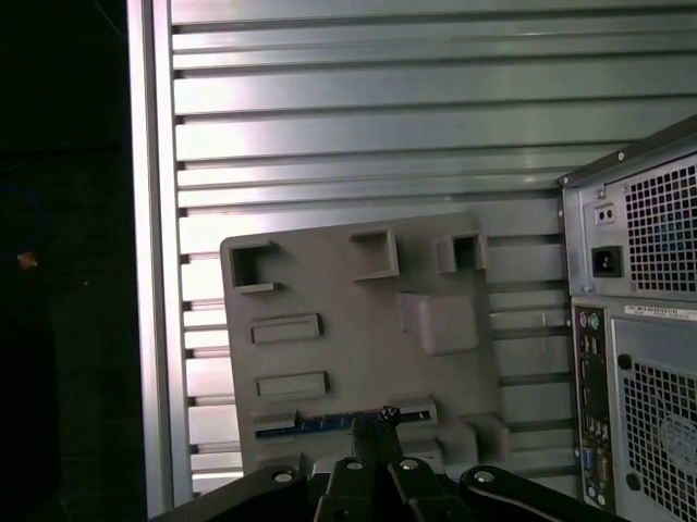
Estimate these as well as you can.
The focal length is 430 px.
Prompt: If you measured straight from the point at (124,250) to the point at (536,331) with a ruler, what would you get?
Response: Best guess: 110.6cm.

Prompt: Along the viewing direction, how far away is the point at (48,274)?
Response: The camera is 117.3cm from the point at (48,274).

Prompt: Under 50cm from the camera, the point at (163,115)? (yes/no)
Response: yes

